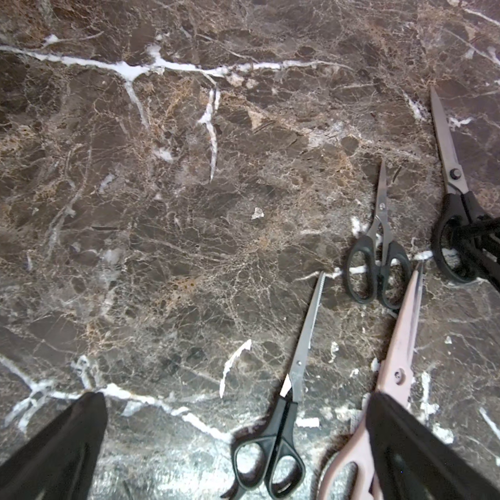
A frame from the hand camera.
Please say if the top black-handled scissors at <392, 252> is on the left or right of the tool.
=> right
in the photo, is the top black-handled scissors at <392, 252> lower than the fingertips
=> no
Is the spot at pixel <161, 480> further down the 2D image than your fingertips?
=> yes
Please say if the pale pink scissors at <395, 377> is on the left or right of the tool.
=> right
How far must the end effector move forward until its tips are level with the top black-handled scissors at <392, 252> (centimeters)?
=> about 14.1 cm
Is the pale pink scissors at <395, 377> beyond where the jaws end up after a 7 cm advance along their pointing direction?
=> yes
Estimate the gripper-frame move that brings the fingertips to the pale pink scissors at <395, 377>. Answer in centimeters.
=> right by 12.4 cm, down by 9.3 cm, forward by 8.9 cm
